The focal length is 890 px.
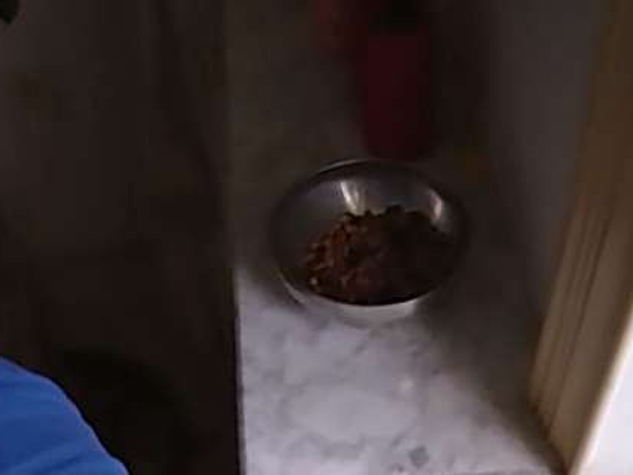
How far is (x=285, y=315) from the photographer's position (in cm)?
50.3

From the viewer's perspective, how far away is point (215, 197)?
133.8 cm

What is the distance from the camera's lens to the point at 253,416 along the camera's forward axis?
1.520 ft

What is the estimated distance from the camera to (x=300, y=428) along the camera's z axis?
0.456 meters

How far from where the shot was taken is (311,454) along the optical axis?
44.5 centimetres

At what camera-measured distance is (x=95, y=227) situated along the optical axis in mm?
1445

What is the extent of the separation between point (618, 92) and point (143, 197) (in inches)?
44.97

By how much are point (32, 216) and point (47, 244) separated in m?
0.057

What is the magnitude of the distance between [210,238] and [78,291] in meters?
0.288

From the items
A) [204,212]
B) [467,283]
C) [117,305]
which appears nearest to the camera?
[467,283]

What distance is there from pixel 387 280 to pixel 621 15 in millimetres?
230

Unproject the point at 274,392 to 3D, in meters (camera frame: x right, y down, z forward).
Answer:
(-0.022, 0.082, 0.470)

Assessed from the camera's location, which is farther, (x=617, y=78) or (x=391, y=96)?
(x=391, y=96)

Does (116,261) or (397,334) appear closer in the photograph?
(397,334)

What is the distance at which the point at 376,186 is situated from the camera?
0.519 m

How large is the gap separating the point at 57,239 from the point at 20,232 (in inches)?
2.37

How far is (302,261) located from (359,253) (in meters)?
0.036

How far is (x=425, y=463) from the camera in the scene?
1.443ft

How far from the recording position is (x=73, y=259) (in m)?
1.481

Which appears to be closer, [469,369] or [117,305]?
[469,369]

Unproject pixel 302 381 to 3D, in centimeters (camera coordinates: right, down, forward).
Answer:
(-0.8, 7.7, 47.6)

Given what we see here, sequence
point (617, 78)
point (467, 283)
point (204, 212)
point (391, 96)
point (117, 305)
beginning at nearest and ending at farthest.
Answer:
point (617, 78), point (467, 283), point (391, 96), point (204, 212), point (117, 305)

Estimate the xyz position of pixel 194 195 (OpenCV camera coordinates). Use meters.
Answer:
(-0.186, -0.064, 1.338)
